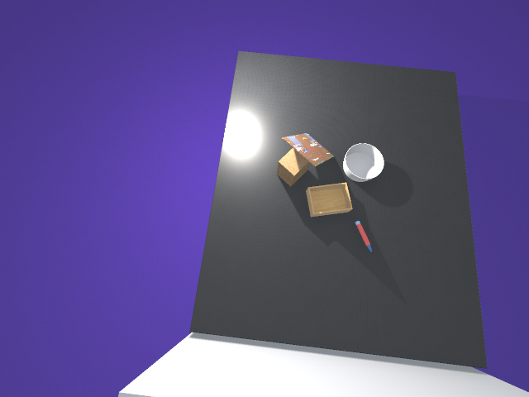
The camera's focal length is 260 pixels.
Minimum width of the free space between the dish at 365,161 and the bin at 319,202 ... 36 millimetres
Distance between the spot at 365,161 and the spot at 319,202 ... 250 millimetres
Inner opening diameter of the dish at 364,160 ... 139 millimetres
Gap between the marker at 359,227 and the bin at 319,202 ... 43 millimetres
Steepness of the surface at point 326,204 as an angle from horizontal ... 0°
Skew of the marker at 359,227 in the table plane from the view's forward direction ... 22°
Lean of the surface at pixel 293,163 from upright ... 90°
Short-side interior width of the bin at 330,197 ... 90 millimetres
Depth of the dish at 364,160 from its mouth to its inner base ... 55 millimetres
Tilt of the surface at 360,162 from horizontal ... 0°
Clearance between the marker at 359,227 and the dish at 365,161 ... 148 millimetres
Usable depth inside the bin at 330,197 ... 44 millimetres
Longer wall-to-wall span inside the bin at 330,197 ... 132 millimetres
